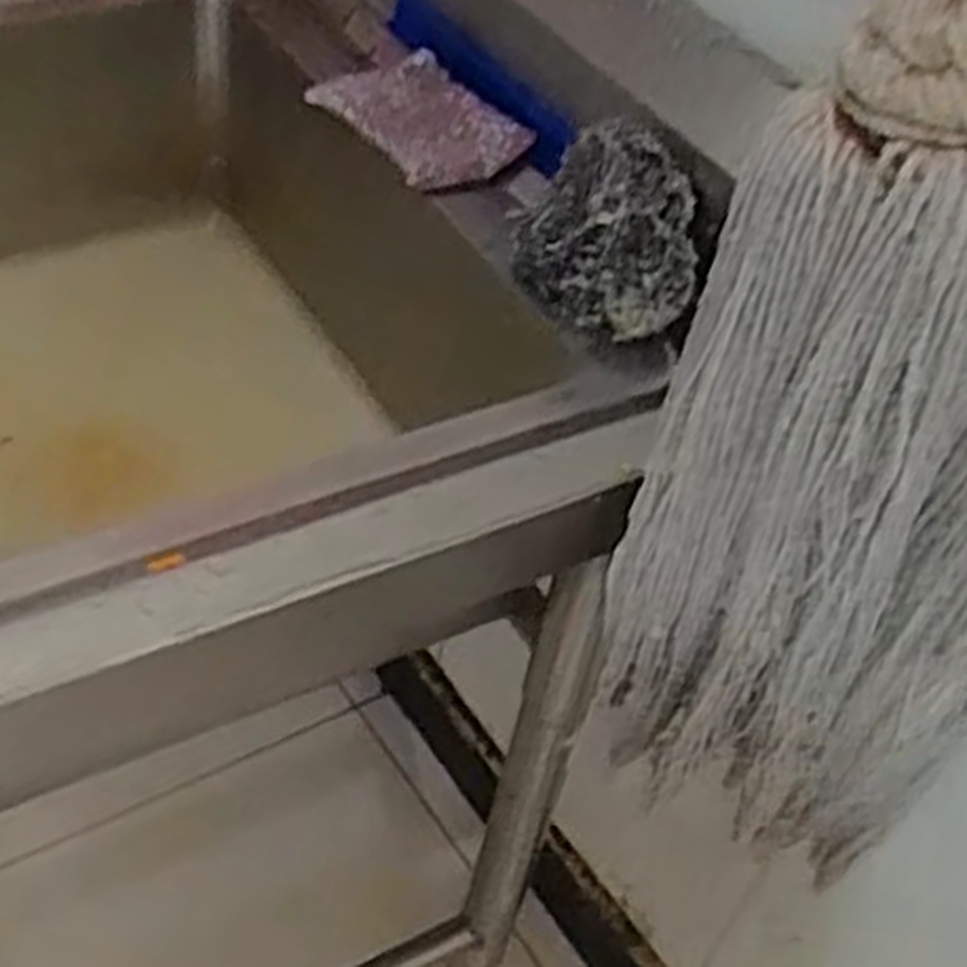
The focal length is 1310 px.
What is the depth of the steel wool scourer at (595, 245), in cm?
67.3
